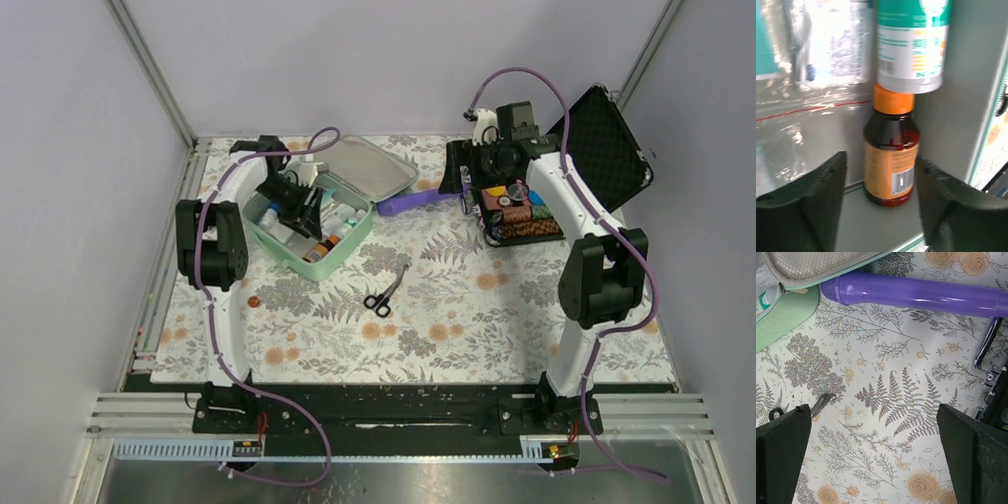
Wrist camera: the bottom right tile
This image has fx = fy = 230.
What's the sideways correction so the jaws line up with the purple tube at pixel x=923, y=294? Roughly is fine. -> Right 2 inches.
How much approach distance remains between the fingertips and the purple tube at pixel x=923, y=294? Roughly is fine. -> Around 6 inches.
